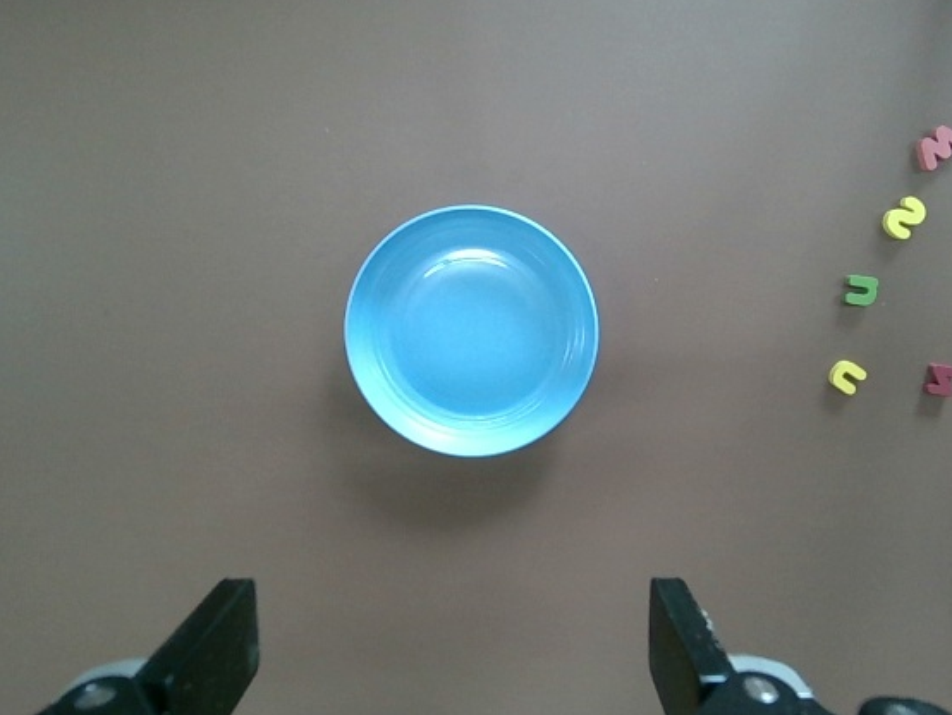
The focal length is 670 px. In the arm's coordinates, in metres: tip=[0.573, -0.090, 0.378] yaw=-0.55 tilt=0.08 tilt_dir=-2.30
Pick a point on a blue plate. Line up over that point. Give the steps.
Blue plate: pixel (471, 332)
Spot straight below the gripper: (490, 341)
Gap right in the image ~ -0.015 m
Gap up in the image ~ 0.007 m
Image right, in the arm's axes = (cos(yaw), sin(yaw)) = (cos(-0.55), sin(-0.55)) = (0.853, -0.523)
Image up, in the arm's axes = (-sin(yaw), cos(yaw)) = (0.523, 0.853)
Move = gap right * image right + gap up * image up = -0.015 * (0.853, -0.523) + 0.007 * (0.523, 0.853) = (-0.009, 0.014) m
New position = tip + move = (0.573, -0.090) + (-0.009, 0.014) = (0.564, -0.076) m
Length of the move = sqrt((-0.009)**2 + 0.014**2) = 0.017 m
Lined up before moving (within 0.02 m)? 0.017 < 0.02, so yes
